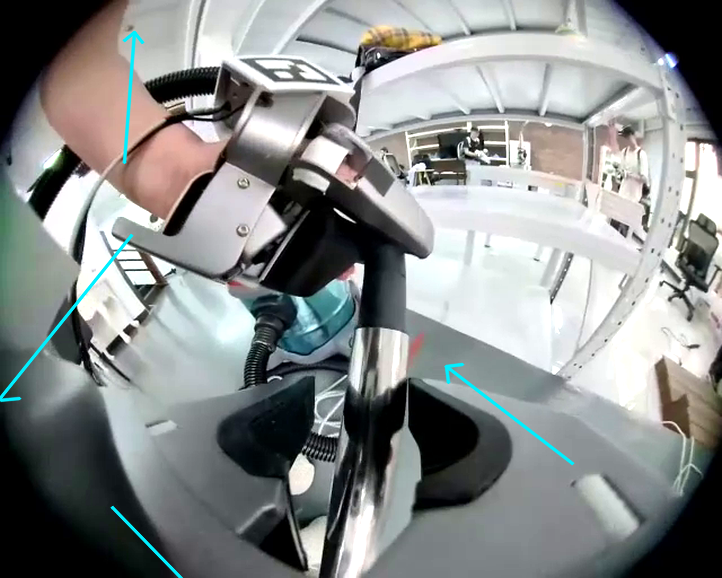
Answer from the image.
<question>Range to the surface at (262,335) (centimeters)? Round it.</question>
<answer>~28cm.</answer>
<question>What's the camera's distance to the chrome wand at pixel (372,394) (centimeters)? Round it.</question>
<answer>~7cm.</answer>
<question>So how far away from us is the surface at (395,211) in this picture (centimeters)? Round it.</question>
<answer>~11cm.</answer>
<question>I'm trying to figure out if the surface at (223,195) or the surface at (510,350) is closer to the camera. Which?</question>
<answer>The surface at (223,195).</answer>
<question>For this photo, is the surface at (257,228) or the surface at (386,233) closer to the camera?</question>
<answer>The surface at (257,228).</answer>
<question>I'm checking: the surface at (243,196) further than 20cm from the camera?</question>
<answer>No.</answer>
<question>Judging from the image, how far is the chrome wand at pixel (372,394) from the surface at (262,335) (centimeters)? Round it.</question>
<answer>~28cm.</answer>
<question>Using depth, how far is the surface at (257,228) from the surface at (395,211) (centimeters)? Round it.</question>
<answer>~9cm.</answer>
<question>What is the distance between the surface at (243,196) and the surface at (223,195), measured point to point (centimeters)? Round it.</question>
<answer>~1cm.</answer>
